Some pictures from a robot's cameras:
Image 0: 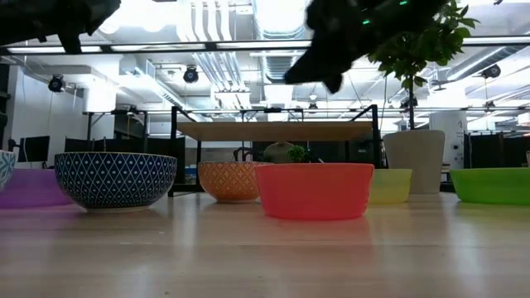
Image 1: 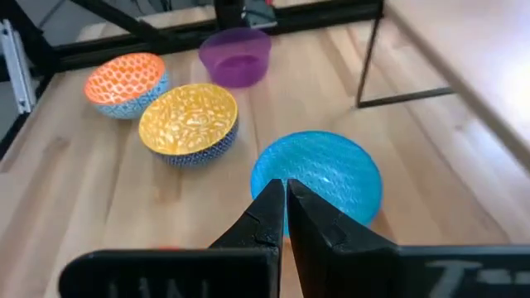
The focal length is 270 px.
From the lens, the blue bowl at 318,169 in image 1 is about 0.272 m away.
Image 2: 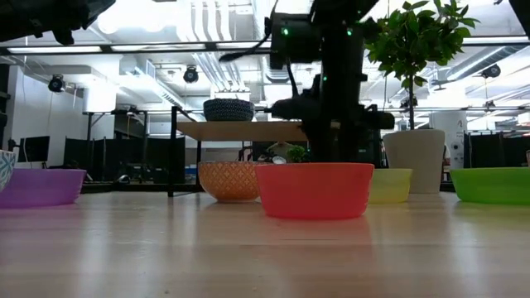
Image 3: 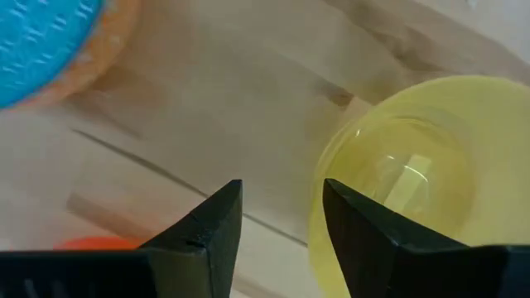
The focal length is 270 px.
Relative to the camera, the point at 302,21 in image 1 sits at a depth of 0.508 m.
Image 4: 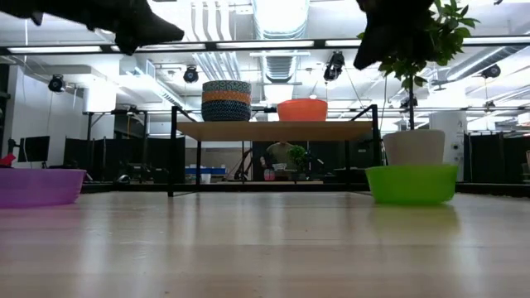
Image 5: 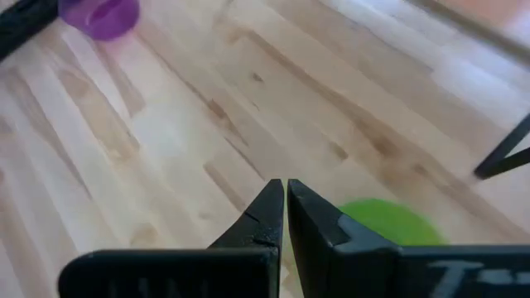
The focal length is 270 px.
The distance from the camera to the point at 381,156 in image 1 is 0.321 m.
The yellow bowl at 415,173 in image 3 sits 0.150 m from the camera.
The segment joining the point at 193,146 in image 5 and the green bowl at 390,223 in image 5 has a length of 0.234 m.
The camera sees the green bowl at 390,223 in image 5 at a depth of 0.266 m.
